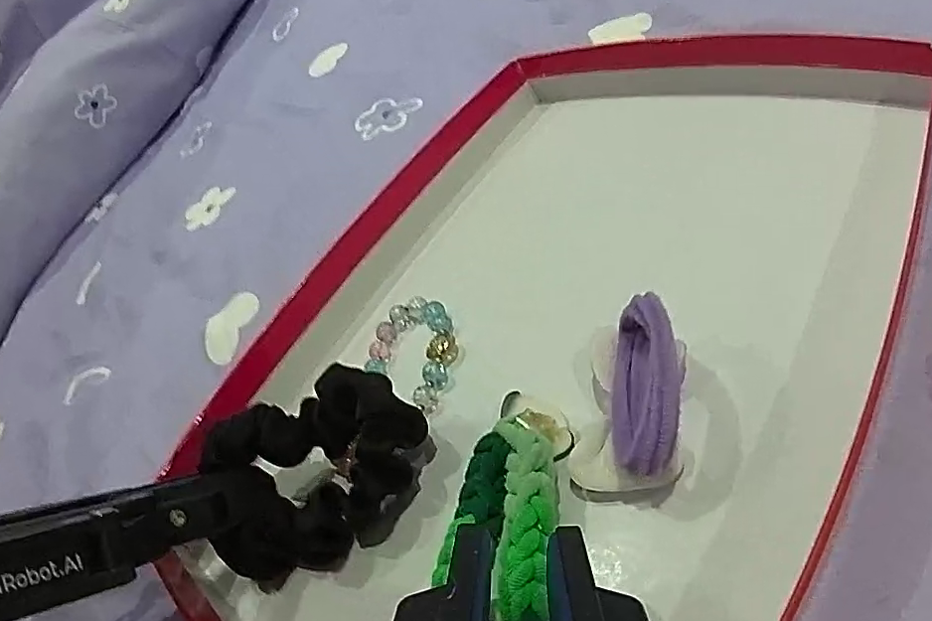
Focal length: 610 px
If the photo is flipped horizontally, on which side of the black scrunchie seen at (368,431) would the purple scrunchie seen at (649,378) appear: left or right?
left
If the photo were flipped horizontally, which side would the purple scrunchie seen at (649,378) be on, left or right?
left
